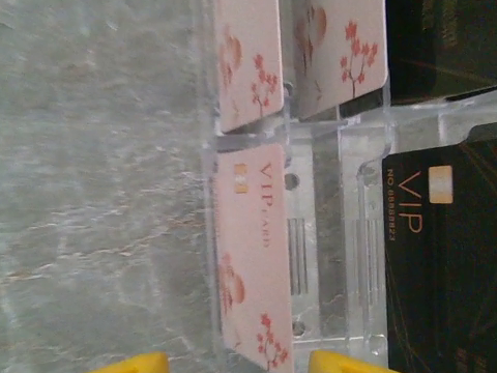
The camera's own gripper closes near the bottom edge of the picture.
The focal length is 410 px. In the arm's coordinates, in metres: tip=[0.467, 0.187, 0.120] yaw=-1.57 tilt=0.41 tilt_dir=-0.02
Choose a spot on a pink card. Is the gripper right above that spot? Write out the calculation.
Pink card: pixel (253, 273)
Going straight down, the gripper lands at: (235, 293)
Gap right in the picture ≈ 0.007 m
Gap up in the picture ≈ 0.011 m
Picture right, in the arm's axes = (cos(yaw), sin(yaw)) = (cos(-1.57), sin(-1.57)) = (0.001, -1.000)
Picture up, in the arm's axes = (-sin(yaw), cos(yaw)) = (1.000, 0.001)
Move = gap right * picture right + gap up * picture up = 0.007 * (0.001, -1.000) + 0.011 * (1.000, 0.001) = (0.011, -0.007) m
New position = tip + move = (0.467, 0.187) + (0.011, -0.007) = (0.478, 0.180) m
Length of the move = sqrt(0.011^2 + (-0.007)^2) = 0.013 m
Lined up (within 0.02 m)? 0.013 < 0.02, so yes
